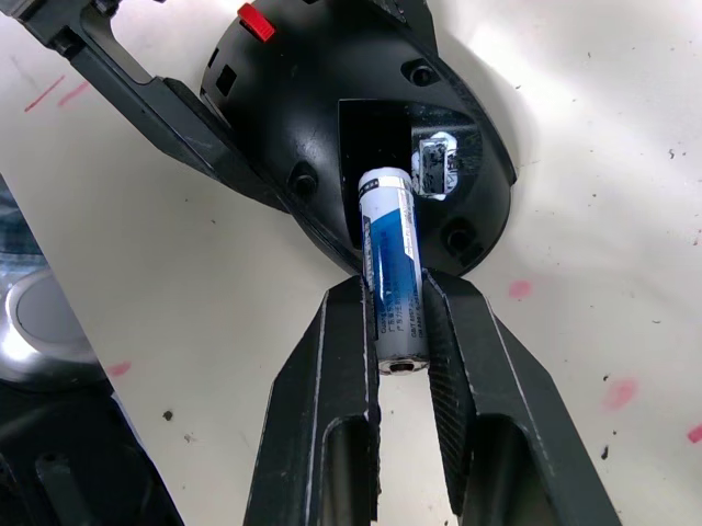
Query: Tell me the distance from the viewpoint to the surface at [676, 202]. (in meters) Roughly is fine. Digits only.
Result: 0.12
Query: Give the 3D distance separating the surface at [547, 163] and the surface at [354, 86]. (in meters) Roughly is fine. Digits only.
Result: 0.06
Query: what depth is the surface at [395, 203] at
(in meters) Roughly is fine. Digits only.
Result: 0.10
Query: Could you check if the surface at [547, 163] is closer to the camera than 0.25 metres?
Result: yep
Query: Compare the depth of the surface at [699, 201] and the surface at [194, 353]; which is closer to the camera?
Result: surface at [699, 201]
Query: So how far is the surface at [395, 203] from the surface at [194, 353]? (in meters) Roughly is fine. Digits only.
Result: 0.09
